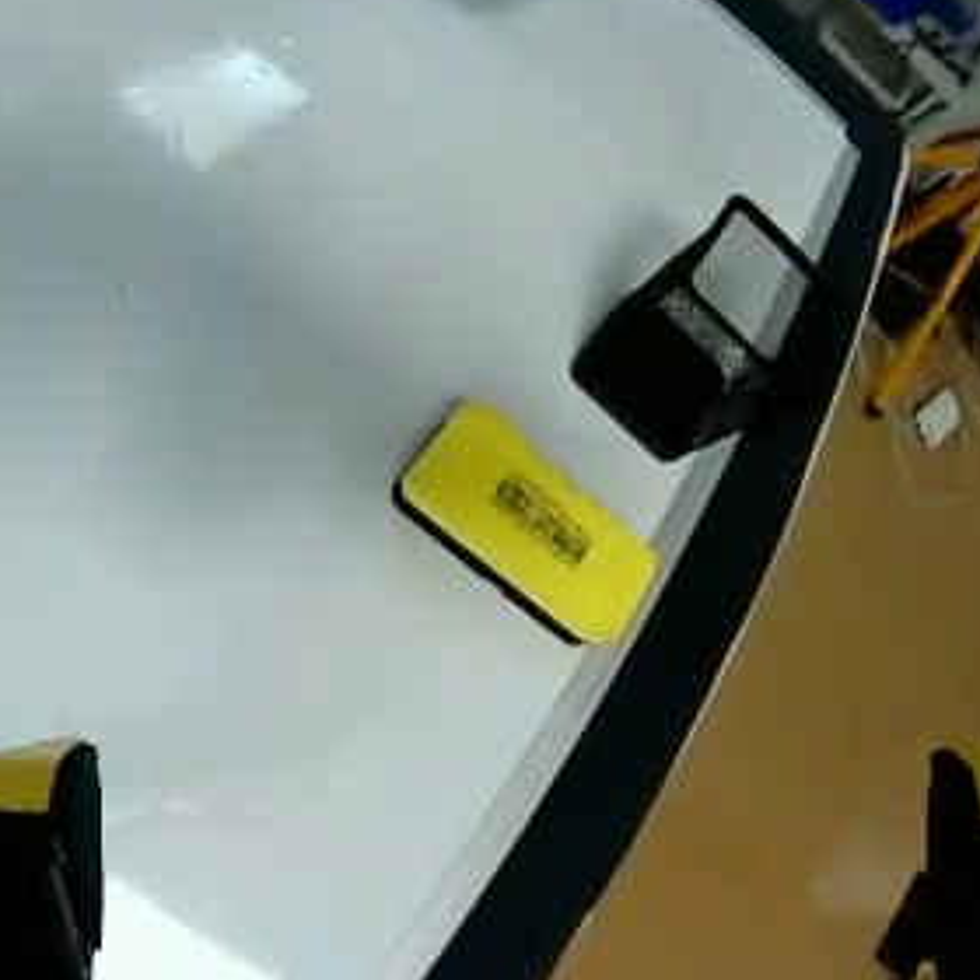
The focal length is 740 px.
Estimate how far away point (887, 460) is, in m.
1.67
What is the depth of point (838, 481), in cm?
156.8
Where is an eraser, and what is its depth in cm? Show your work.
Position in the image: (533, 523)
Endpoints: (427, 439), (635, 615)
Size in the image = √((635 - 427)² + (615 - 439)²) = 272 px
True size ≈ 11.3 cm
Depth = focal length × true size / size in the image = 740 × 11.3 / 272 = 30.7 cm
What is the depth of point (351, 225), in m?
0.33
